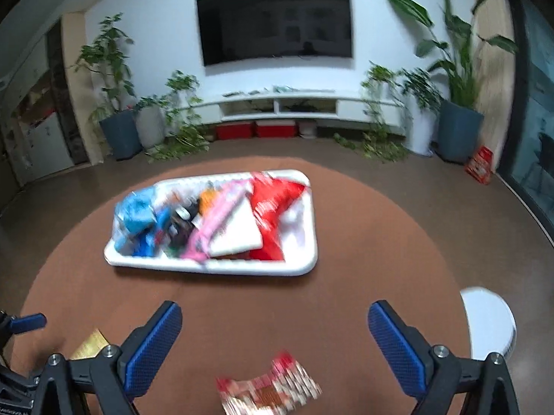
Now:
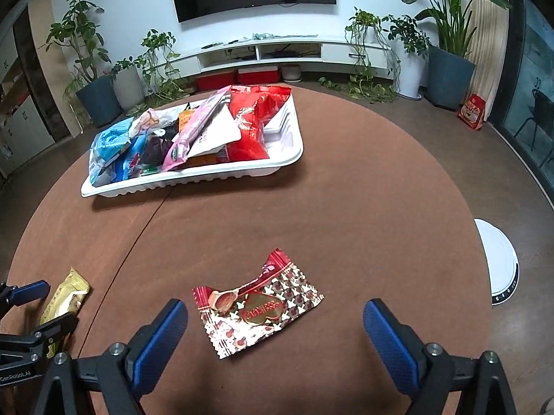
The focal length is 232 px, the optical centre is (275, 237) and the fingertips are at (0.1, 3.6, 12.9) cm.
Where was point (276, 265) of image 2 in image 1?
[284, 364]
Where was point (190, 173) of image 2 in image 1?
[211, 266]
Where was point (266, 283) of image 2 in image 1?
[275, 378]
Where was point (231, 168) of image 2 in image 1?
[250, 269]
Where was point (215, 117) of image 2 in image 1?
[237, 211]
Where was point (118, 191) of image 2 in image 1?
[142, 266]
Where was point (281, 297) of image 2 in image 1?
[286, 391]
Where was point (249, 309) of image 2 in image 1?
[259, 396]
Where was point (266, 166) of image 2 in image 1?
[282, 271]
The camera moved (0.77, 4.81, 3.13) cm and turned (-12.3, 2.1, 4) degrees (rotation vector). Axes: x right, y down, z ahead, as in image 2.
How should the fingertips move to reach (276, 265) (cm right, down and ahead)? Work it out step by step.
In image 1: (284, 364)
Lens distortion: too large to triangulate
Estimated depth ~ 16.0 cm
Right of the camera = (x - centre x) * depth / focal length = (276 - 275) * 16.0 / 232 = 0.1 cm
Down from the camera = (y - centre y) * depth / focal length = (265 - 237) * 16.0 / 232 = 1.9 cm
Offset = (right, down, depth) - fingertips = (0.1, 1.9, 16.0) - (0.1, 3.6, 12.9) = (0.0, -1.7, 3.1) cm
Between the fingers? no
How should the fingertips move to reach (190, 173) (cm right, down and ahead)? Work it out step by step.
In image 1: (211, 266)
Lens distortion: too large to triangulate
Estimated depth ~ 21.3 cm
Right of the camera ~ -8.4 cm
Down from the camera ~ -6.3 cm
Offset = (right, down, depth) - fingertips = (-8.4, -6.3, 21.3) - (0.1, 3.6, 12.9) = (-8.5, -9.9, 8.4) cm
Between the fingers? no
